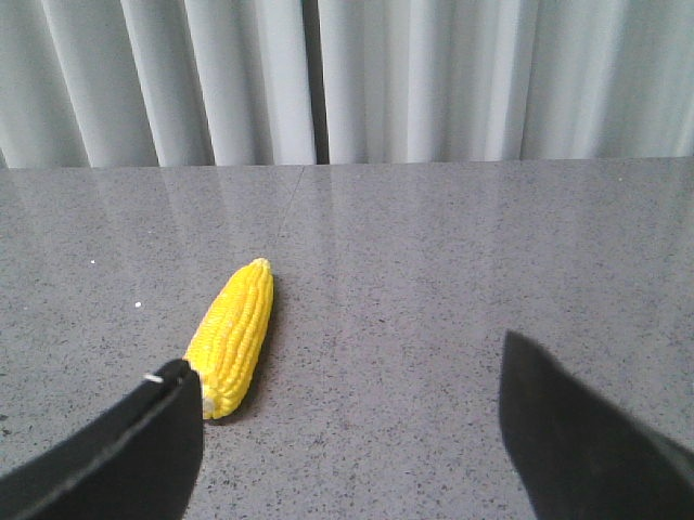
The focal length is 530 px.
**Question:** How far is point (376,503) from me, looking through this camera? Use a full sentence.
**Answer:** From where the picture was taken, point (376,503) is about 31.9 cm away.

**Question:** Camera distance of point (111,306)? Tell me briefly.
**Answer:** The camera's distance to point (111,306) comes out to 50.1 cm.

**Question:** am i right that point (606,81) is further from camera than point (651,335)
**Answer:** Yes.

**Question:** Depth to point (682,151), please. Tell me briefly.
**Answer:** Point (682,151) appears at a camera distance of 72.9 cm.

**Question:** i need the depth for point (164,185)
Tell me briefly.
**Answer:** The distance between the lens and point (164,185) is 74.2 cm.

